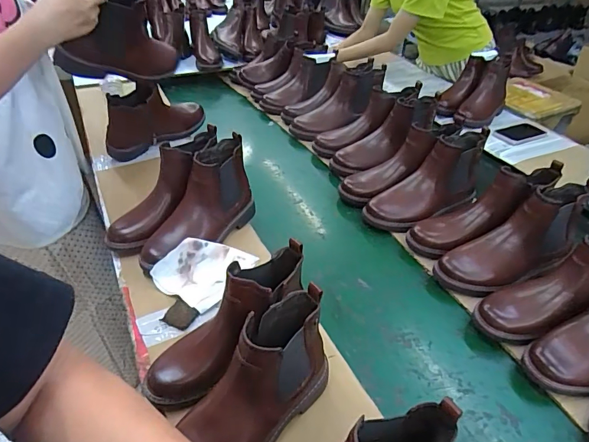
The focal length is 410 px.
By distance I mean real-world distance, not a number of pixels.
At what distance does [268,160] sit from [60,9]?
1.885 ft

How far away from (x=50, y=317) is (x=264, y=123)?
1.006 meters

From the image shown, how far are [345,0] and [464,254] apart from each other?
1422mm

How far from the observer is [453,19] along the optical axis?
4.235 feet

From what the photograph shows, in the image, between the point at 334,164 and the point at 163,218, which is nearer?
the point at 163,218

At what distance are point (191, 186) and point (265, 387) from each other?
14.88 inches

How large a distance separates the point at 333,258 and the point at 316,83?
637mm

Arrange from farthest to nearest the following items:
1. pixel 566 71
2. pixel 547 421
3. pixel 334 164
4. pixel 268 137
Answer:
pixel 566 71 > pixel 268 137 > pixel 334 164 > pixel 547 421

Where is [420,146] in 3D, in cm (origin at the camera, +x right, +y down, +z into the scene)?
(26.9, -16.0, 87.6)

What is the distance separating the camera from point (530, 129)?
1178 mm

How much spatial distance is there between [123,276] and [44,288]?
1.343 feet

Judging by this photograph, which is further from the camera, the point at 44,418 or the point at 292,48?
the point at 292,48

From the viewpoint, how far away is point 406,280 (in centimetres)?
75.9

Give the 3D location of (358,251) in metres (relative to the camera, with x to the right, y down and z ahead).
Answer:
(0.126, 0.060, 0.803)

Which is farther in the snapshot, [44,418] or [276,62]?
[276,62]

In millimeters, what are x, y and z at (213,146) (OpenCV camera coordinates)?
(-151, -139, 758)

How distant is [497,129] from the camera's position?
1173mm

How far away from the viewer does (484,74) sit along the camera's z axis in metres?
1.214

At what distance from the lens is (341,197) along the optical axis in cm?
91.9

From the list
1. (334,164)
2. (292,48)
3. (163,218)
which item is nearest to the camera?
(163,218)

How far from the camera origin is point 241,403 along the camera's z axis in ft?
1.476

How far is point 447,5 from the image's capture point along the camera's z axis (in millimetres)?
1250

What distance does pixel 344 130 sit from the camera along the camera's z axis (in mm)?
1062
